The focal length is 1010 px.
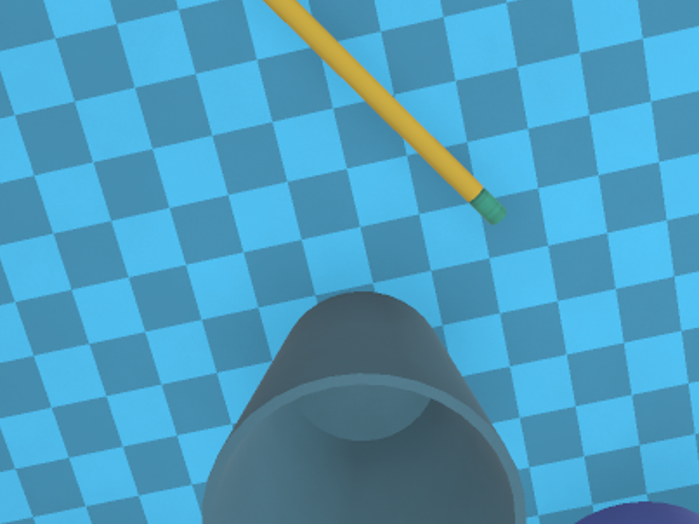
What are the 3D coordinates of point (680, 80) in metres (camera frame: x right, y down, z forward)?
(0.112, -0.061, 0.343)

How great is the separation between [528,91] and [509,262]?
6.1 centimetres

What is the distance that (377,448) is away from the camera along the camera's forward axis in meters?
0.37

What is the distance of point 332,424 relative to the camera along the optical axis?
1.226 ft

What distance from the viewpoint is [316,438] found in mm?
367

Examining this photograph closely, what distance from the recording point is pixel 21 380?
374 mm

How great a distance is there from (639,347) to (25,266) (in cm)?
22.4

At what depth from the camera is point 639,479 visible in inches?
15.11

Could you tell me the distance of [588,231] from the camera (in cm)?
35.7

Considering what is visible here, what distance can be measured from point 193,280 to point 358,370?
0.12 meters

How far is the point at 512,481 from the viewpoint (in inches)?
10.33

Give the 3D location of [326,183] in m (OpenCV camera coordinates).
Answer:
(-0.008, -0.027, 0.353)

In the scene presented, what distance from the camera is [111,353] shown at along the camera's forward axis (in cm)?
37.1
